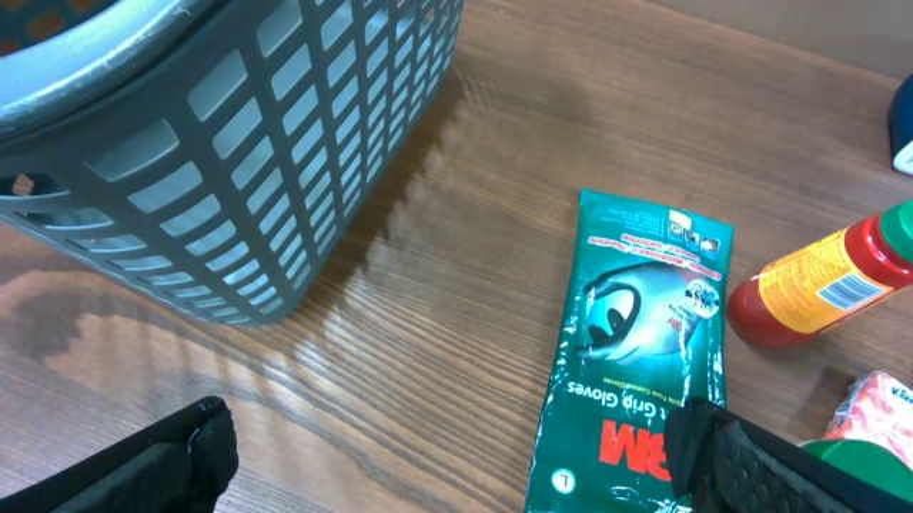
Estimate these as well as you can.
Query: Which way must you shift to be aligned with the teal packet: left or right? Use a full sentence.
Result: The side of the gripper that the teal packet is on is the right.
Query: Distance and direction, both horizontal and vertical, from the gripper's aim to the grey plastic basket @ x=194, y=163? A rough figure will do. Use a full sentence.
Result: The sideways and vertical offset from the gripper's axis to the grey plastic basket is 0.10m left and 0.03m up.
Query: By how much should the gripper move forward to bring its tips level with the grey plastic basket? A rough figure will do. Use a full sentence.
Result: Looking down the gripper's axis, the fingertips are behind the grey plastic basket by 0.09m.
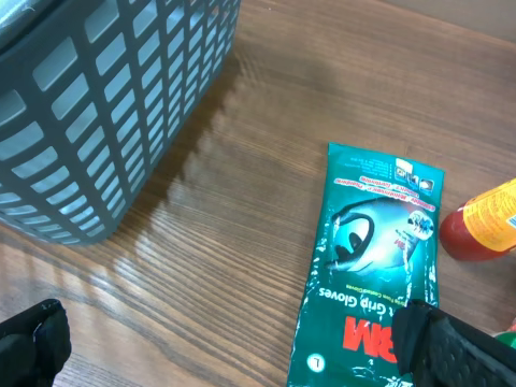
Query: Which way must you shift to be aligned with the grey plastic basket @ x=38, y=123: left or right? Use a full sentence.
Result: The side of the gripper that the grey plastic basket is on is the left.
Query: By how much should the gripper move forward to bring its tips level with the teal packet? A rough figure will do. Use a full sentence.
Result: Looking down the gripper's axis, the fingertips are behind the teal packet by 0.22m.
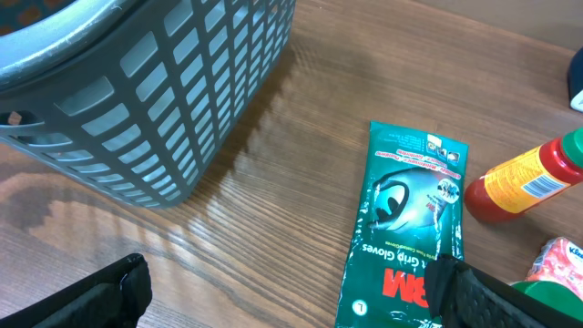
Query: Which way must you shift to be aligned with the green cap @ x=547, y=292: left or right? Use a full sentence.
Result: The side of the gripper that the green cap @ x=547, y=292 is on is the right.
Query: By how much should the gripper move forward to bring its tips level with the grey plastic basket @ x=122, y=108? A rough figure will do. Use a full sentence.
Result: Looking down the gripper's axis, the fingertips are behind the grey plastic basket by 0.09m.
